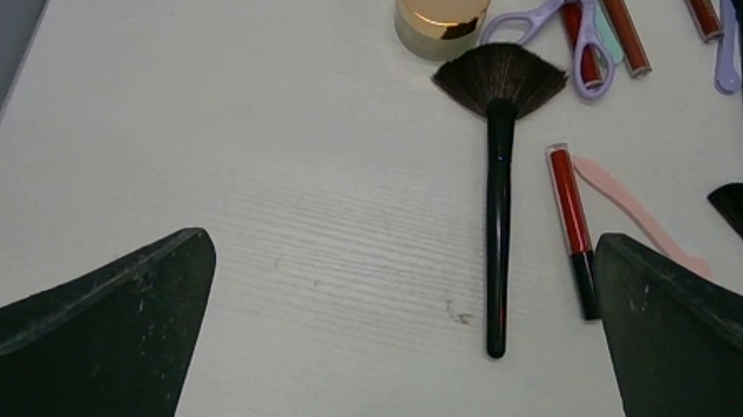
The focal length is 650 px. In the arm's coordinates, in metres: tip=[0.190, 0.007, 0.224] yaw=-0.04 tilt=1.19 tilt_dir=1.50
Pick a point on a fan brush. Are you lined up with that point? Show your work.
Fan brush: pixel (497, 80)
Going straight down, the gripper lands at: (384, 318)
Error right in the image ≈ 0.065 m
Error up in the image ≈ 0.141 m
Image right, in the arm's axes = (cos(yaw), sin(yaw)) = (cos(-0.04), sin(-0.04)) = (0.999, -0.040)
Image up, in the arm's axes = (-sin(yaw), cos(yaw)) = (0.040, 0.999)
Move = error right * image right + error up * image up = 0.065 * (0.999, -0.040) + 0.141 * (0.040, 0.999) = (0.071, 0.138) m
Goal = tip + move = (0.190, 0.007) + (0.071, 0.138) = (0.261, 0.145) m
Length of the move = sqrt(0.071^2 + 0.138^2) = 0.155 m
Lined up (within 0.02 m)? 0.155 >= 0.02, so no
